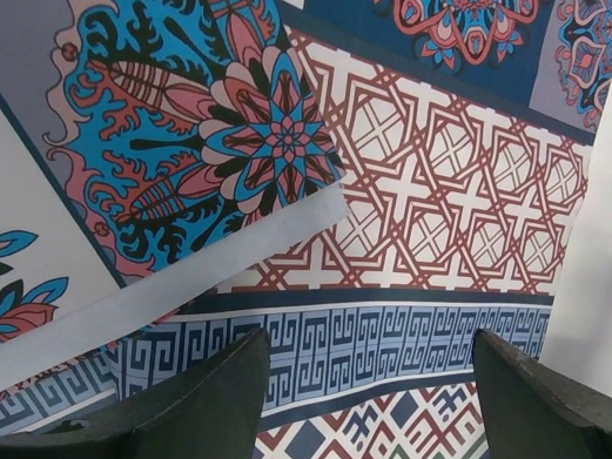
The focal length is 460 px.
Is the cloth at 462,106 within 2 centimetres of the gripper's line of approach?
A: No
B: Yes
A
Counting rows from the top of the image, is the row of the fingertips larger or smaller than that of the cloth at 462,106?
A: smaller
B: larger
B
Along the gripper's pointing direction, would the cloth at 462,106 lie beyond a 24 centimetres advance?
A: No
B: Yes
A
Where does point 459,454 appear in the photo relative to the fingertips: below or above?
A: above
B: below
B
